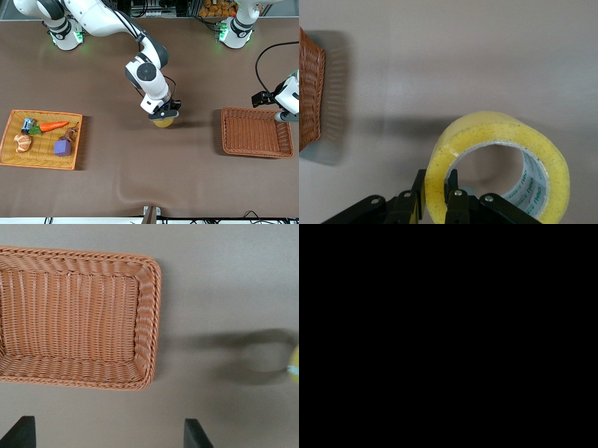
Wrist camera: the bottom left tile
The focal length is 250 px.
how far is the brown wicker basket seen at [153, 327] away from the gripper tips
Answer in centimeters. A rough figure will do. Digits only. 31
